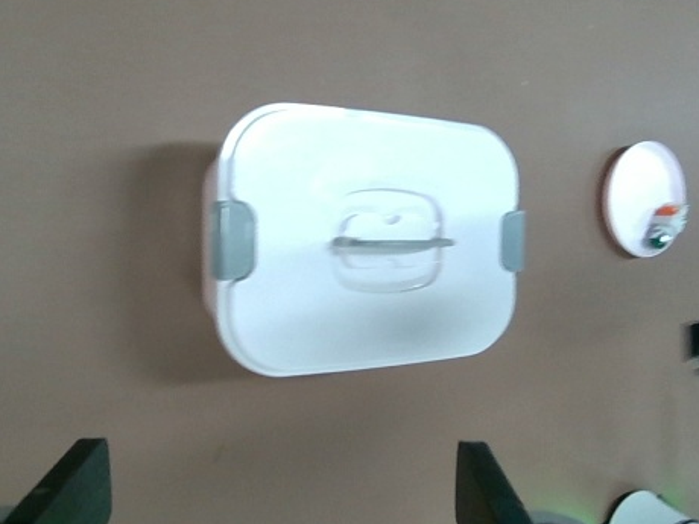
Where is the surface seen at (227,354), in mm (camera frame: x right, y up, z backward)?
(-135, -102, -643)

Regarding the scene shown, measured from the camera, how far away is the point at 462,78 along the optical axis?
78.1 centimetres

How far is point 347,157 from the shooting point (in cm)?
52.9

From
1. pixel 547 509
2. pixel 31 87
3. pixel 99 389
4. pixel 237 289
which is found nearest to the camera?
pixel 237 289

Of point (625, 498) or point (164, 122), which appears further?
point (625, 498)

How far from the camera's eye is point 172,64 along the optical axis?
0.594 metres

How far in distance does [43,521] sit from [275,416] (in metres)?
0.577

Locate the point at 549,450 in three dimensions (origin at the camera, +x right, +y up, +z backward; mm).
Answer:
(299, -283, -901)

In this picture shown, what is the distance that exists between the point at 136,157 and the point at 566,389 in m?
0.703

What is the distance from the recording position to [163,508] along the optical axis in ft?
2.030

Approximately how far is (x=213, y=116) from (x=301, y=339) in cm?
26.7

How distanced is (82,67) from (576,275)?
2.399 ft

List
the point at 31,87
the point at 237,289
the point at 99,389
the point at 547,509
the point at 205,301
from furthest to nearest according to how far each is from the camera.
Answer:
the point at 547,509 → the point at 205,301 → the point at 99,389 → the point at 31,87 → the point at 237,289

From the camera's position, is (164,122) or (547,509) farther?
(547,509)

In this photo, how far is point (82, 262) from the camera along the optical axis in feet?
1.850

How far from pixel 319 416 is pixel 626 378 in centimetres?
56.1

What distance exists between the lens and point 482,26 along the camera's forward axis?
0.792 m

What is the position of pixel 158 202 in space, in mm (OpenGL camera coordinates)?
(-197, 61, -597)

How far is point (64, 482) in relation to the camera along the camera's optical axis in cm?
12.4

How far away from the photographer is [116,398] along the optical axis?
58.8 cm

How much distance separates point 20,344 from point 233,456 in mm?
255

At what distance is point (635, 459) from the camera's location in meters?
1.005
